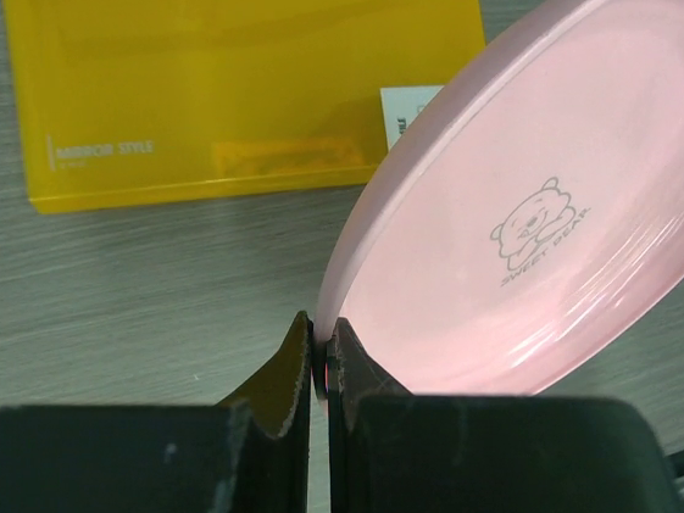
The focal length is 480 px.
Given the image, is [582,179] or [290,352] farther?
[582,179]

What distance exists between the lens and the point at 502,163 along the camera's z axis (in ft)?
0.48

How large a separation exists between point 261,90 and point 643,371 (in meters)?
0.40

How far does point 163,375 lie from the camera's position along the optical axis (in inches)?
12.08

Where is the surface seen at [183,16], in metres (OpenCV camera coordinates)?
(-0.098, -0.148, 0.294)

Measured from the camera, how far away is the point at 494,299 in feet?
0.65

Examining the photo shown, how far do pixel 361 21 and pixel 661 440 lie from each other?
44.4cm

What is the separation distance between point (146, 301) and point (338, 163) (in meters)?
0.15

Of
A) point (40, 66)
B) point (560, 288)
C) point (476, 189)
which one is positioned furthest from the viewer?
point (40, 66)

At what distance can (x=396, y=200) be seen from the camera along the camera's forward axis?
0.10 metres

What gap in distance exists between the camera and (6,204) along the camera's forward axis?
278 mm

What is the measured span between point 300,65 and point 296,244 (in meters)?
0.12

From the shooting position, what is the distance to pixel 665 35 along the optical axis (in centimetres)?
13.7

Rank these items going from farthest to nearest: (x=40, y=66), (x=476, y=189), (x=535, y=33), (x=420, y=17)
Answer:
(x=420, y=17)
(x=40, y=66)
(x=476, y=189)
(x=535, y=33)

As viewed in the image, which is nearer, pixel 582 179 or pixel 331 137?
pixel 582 179

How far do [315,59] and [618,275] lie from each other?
0.22 metres

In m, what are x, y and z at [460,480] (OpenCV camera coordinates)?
(0.008, 0.015, 0.031)

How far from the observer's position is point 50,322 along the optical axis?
0.940ft

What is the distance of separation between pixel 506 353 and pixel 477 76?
0.511 ft

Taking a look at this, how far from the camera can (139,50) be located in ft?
0.94

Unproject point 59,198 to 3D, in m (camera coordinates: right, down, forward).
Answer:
(-0.161, -0.033, 0.268)

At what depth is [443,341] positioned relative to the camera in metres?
0.20
